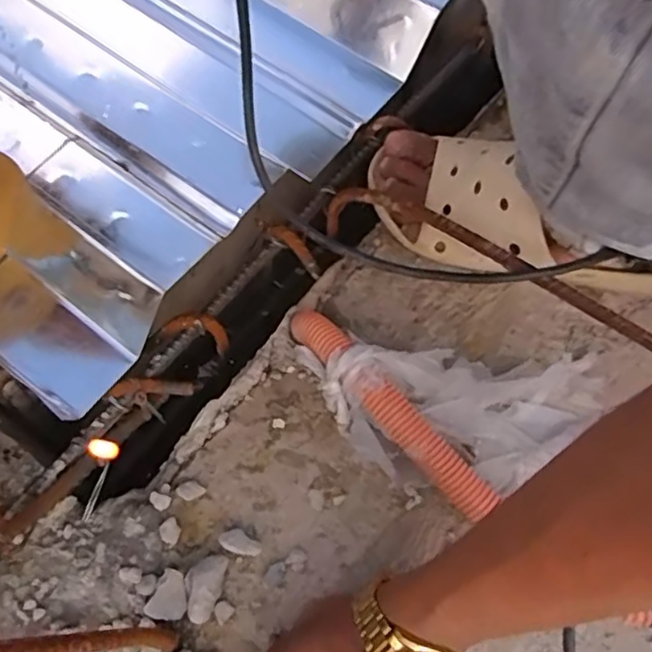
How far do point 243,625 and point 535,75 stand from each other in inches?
13.19

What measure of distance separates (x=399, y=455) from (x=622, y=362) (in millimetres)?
178

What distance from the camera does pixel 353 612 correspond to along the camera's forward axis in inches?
13.95

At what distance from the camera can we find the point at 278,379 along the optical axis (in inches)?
18.08

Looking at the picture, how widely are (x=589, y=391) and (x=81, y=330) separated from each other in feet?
1.506

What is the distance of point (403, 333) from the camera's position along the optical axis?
1.573 feet

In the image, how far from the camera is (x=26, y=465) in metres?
0.417

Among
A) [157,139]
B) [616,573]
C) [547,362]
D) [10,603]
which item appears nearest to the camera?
[616,573]

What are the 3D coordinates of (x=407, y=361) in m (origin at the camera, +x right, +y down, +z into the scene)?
(0.056, 0.025, 0.448)

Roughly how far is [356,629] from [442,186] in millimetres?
317

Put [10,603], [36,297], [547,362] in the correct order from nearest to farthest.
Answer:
[10,603] → [547,362] → [36,297]

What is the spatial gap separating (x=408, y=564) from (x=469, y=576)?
13.0 centimetres

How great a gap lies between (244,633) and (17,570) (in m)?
0.155

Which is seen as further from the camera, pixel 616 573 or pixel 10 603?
pixel 10 603

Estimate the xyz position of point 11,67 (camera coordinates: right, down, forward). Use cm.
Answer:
(-24.6, -20.1, 49.1)

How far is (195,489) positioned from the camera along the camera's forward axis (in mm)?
418

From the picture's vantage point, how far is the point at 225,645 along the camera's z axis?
37.4cm

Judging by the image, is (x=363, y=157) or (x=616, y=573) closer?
(x=616, y=573)

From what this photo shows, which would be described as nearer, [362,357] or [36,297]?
[362,357]

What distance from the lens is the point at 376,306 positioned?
49.2 cm

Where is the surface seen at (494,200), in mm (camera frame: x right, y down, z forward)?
(118, -87, 472)

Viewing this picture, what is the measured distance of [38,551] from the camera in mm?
393

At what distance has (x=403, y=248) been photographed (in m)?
0.519
